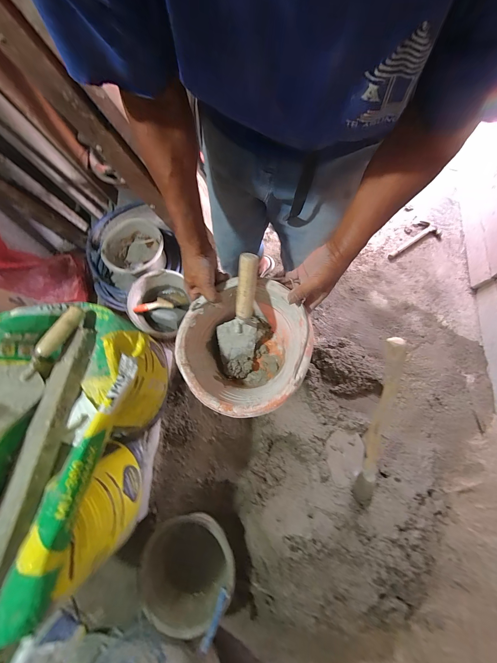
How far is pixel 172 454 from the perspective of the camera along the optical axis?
100.3 cm

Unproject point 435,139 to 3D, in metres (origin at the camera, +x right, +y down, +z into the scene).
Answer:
(0.222, -0.226, 0.309)

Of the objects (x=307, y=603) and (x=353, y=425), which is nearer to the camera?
(x=307, y=603)

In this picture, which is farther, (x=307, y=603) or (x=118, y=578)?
(x=118, y=578)

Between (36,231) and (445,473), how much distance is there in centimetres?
190.6

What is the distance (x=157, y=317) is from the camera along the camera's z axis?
1028 millimetres

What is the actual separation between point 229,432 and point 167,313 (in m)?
0.522

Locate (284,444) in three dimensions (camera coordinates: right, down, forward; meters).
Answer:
(0.139, 0.436, 0.990)

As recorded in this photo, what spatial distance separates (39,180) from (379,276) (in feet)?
4.858

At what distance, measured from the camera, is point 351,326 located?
43.66 inches

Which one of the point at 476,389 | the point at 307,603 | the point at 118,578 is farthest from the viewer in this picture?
the point at 476,389

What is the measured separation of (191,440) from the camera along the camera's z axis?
1.020 meters

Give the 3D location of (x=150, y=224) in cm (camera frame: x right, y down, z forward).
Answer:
(-41.8, -45.7, 114.8)

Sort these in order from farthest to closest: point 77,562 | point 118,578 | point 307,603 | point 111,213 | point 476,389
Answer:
point 111,213
point 476,389
point 118,578
point 307,603
point 77,562

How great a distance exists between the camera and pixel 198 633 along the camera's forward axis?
71.0 cm

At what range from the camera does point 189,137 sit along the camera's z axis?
1.298 ft

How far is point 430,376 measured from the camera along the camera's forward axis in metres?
1.053

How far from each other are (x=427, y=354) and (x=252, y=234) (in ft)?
3.099

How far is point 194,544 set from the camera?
883mm

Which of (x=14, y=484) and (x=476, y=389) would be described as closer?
(x=14, y=484)

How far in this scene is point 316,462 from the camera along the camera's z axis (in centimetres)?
93.6

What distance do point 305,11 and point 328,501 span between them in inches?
42.36

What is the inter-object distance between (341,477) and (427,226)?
1.171m
